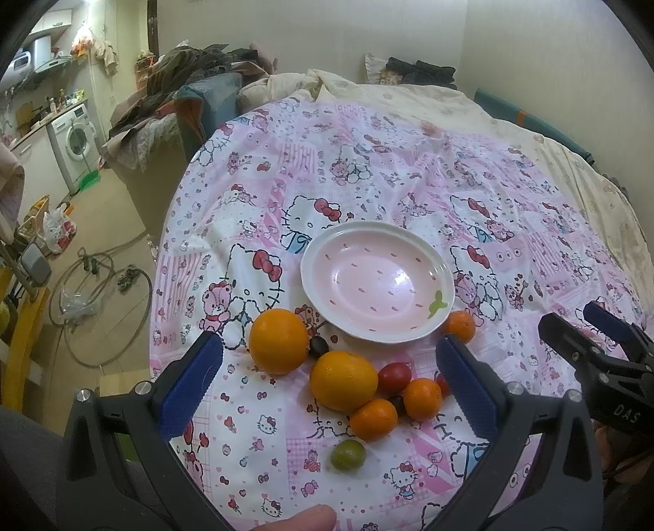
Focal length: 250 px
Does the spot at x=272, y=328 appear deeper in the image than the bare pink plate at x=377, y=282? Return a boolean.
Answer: False
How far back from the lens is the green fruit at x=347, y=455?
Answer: 0.162 m.
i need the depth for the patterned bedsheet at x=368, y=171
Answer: 0.474 m.
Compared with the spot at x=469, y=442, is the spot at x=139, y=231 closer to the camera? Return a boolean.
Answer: False
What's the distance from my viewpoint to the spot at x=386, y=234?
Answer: 0.369 m.
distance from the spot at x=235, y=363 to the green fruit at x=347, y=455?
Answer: 0.136 m.
